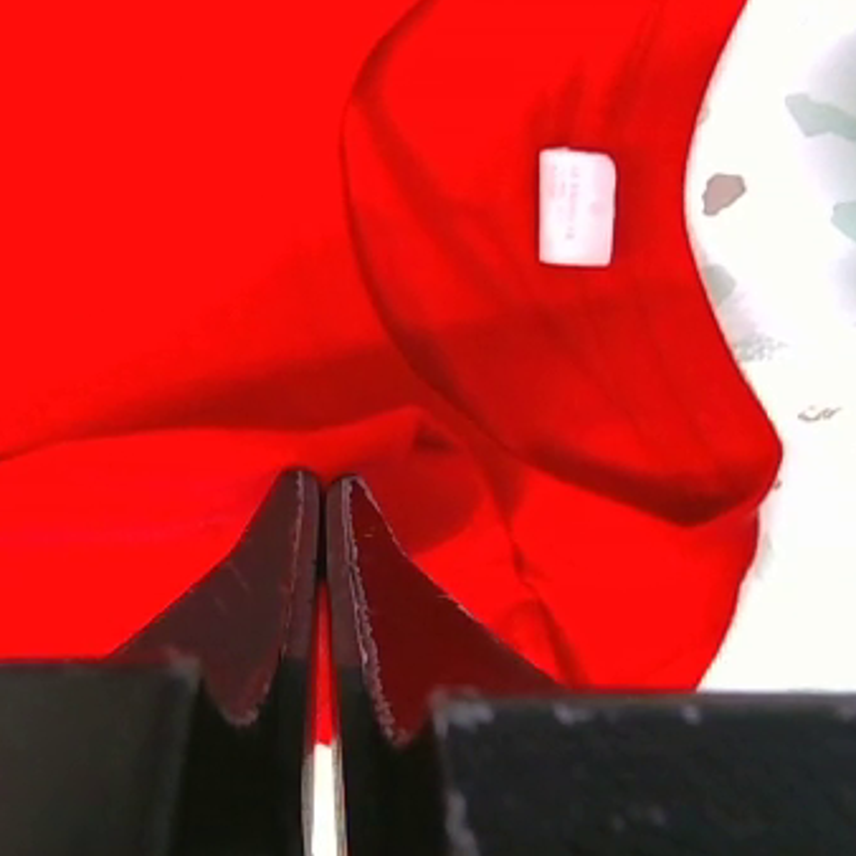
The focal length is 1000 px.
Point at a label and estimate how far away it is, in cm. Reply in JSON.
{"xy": [573, 181], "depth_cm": 22.5}
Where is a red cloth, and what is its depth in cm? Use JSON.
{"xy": [21, 143], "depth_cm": 27.3}
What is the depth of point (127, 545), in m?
0.289
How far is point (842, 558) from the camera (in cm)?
24.8
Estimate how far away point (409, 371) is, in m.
0.258
